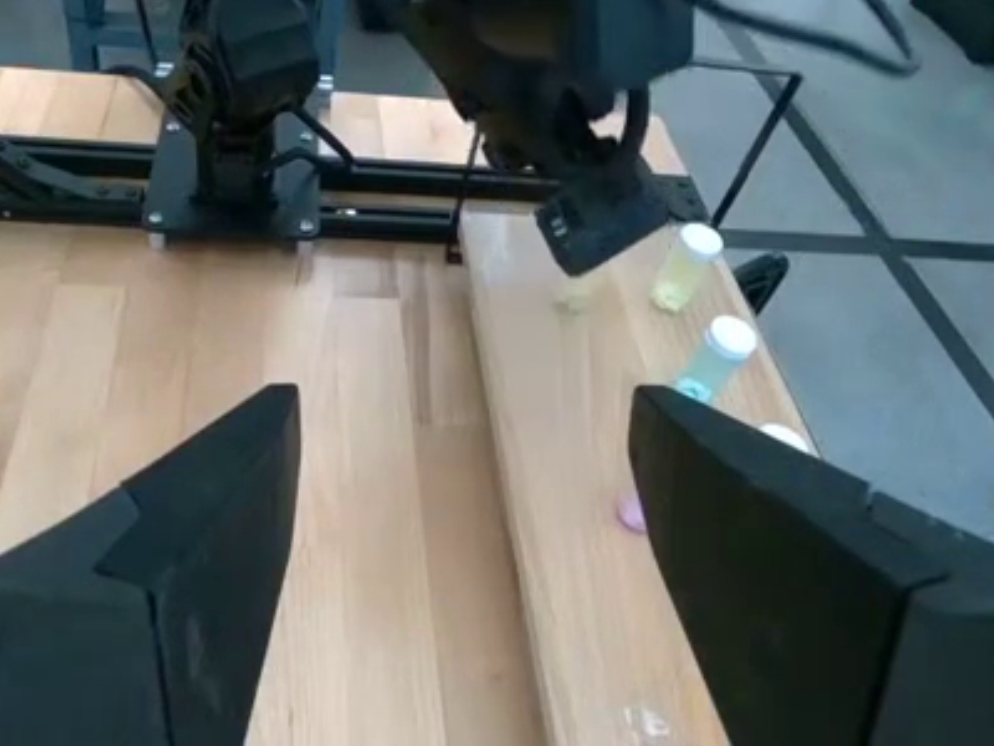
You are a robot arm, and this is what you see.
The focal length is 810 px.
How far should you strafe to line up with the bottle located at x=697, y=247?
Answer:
Lining my fingers up with the bottle located at x=697, y=247 takes a sideways move of 18.2 cm right.
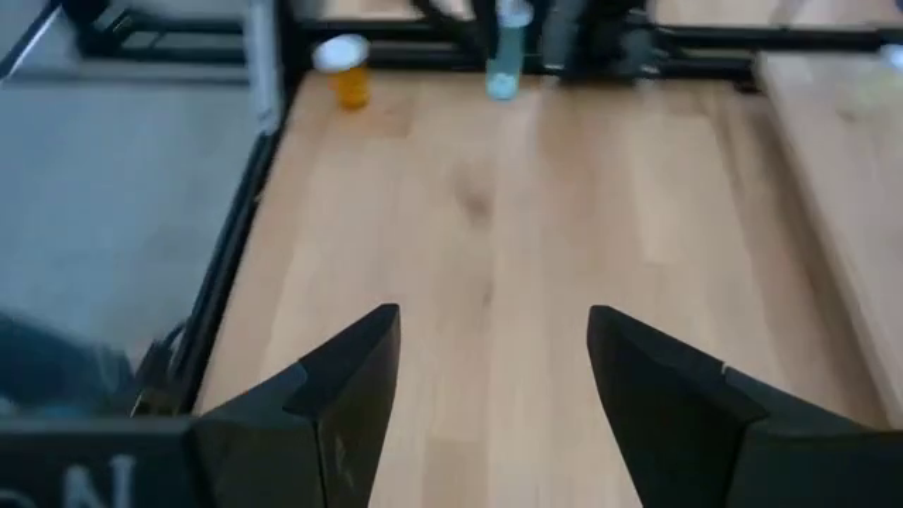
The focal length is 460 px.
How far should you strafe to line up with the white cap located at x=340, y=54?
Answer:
Lining my fingers up with the white cap located at x=340, y=54 takes a sideways move of 12.6 cm left.
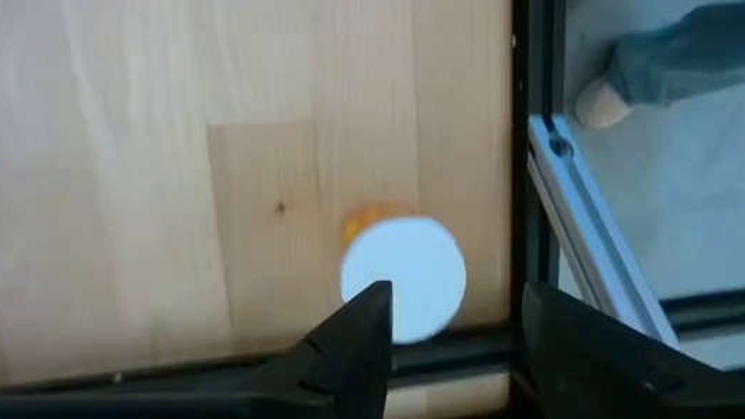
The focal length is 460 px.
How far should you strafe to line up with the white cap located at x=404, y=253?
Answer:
Lining my fingers up with the white cap located at x=404, y=253 takes a sideways move of 1.3 cm left.
